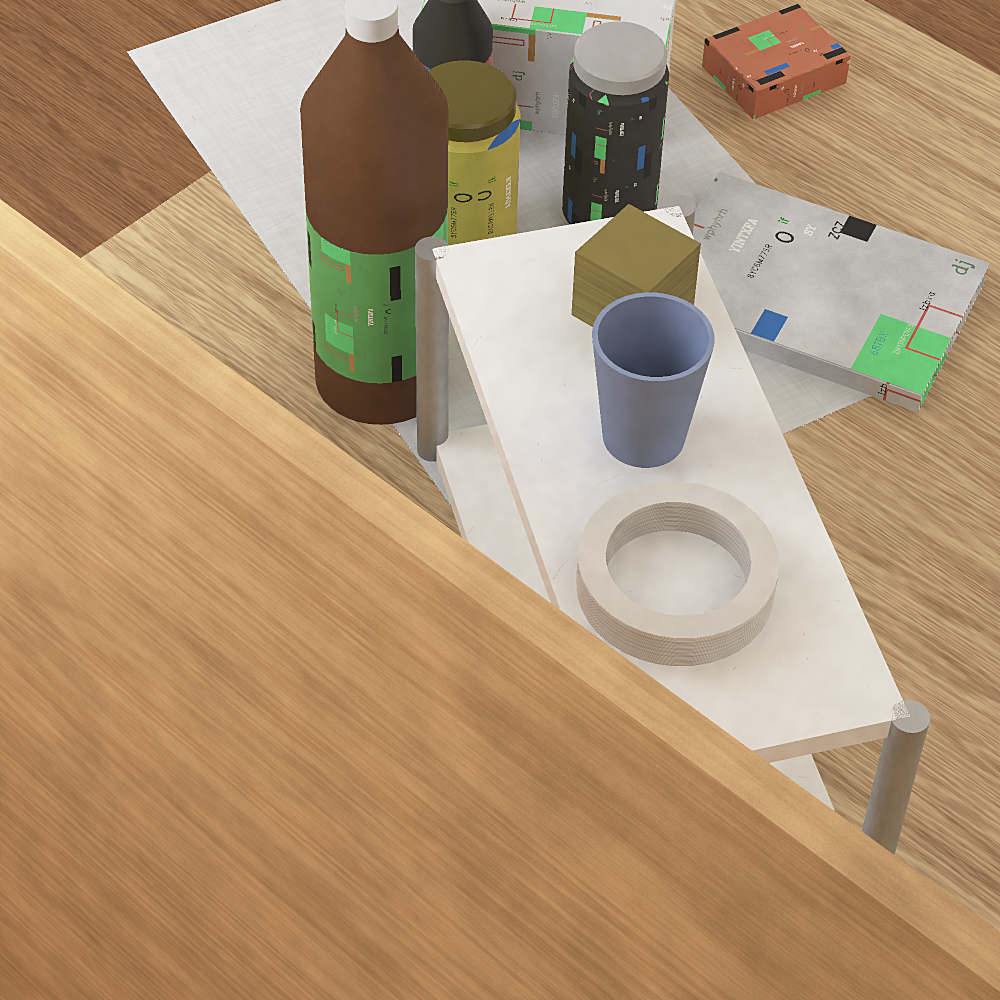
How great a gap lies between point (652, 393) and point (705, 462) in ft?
0.26

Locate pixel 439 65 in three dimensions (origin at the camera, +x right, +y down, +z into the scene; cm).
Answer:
(-4.0, -28.6, 163.0)

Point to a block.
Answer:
(632, 263)

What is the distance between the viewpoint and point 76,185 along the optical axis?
9.147 ft

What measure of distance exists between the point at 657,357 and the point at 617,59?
1.130ft

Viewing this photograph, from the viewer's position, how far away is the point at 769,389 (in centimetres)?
164.7

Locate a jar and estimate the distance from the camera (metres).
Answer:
[614,121], 1.643 metres

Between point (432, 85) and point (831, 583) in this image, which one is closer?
point (831, 583)

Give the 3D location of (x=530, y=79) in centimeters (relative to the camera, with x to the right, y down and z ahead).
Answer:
(2.2, -30.1, 177.1)

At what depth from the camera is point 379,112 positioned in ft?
4.70

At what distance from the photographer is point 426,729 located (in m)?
1.11

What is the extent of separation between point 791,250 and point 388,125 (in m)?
0.38

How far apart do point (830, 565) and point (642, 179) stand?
457mm

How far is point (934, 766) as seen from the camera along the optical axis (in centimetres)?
145.7

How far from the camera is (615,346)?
134.7 cm

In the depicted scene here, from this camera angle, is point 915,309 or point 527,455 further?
point 915,309

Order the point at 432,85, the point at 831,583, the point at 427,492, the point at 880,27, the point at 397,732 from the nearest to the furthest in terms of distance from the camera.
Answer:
the point at 397,732
the point at 831,583
the point at 432,85
the point at 427,492
the point at 880,27

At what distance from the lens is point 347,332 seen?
1.56 m

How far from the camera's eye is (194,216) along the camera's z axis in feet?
5.72
